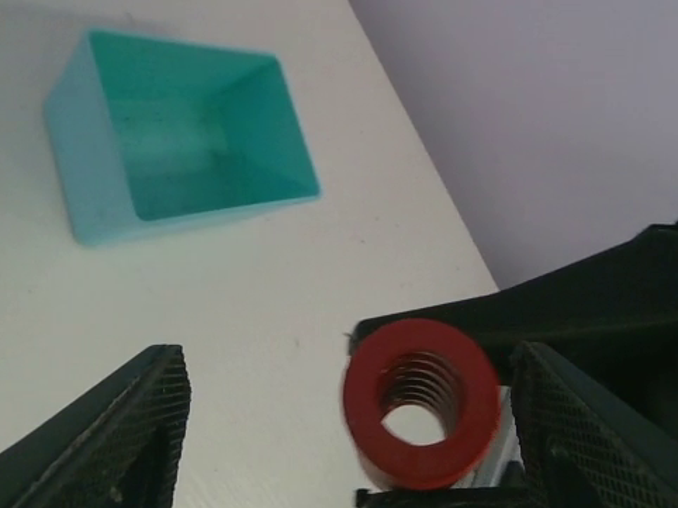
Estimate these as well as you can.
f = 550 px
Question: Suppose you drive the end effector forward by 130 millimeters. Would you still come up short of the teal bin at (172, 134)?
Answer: Yes.

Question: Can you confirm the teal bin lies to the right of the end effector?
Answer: No.

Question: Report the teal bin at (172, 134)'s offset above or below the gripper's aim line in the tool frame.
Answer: Down: 62 millimeters.

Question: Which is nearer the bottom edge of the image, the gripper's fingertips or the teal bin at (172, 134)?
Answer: The gripper's fingertips.

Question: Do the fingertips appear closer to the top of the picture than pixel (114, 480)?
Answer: Yes.

